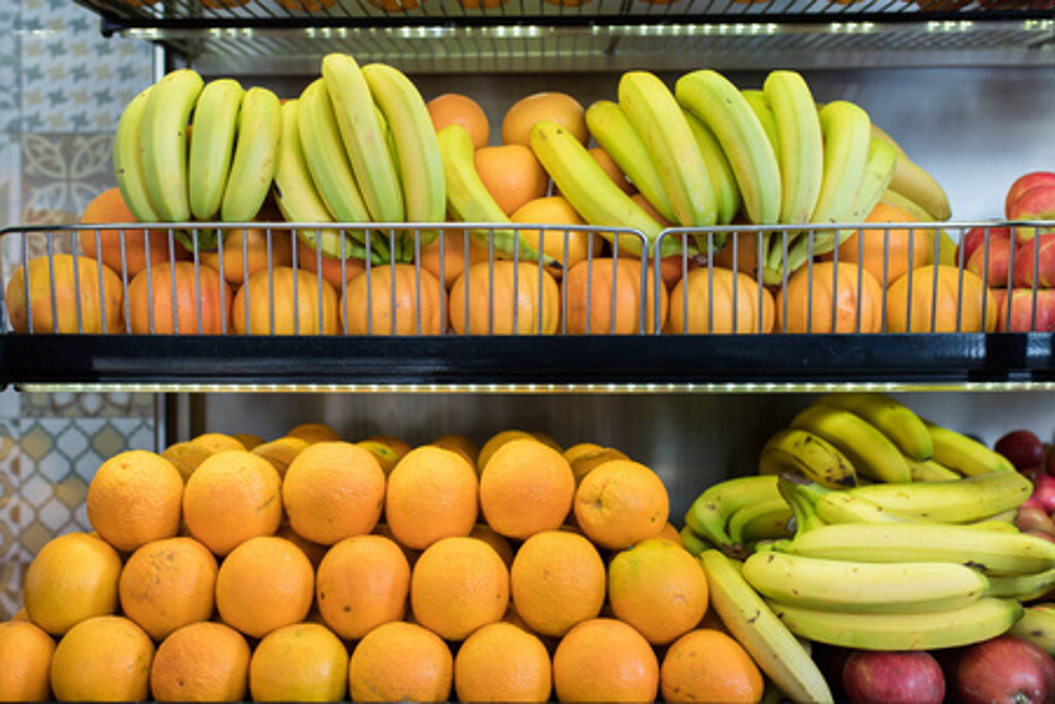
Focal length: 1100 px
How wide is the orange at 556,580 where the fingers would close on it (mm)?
78 mm.
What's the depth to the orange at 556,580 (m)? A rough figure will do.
0.82 m.
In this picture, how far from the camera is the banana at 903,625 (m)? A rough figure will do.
0.82 m.
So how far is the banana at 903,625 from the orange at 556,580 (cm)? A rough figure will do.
26 cm.
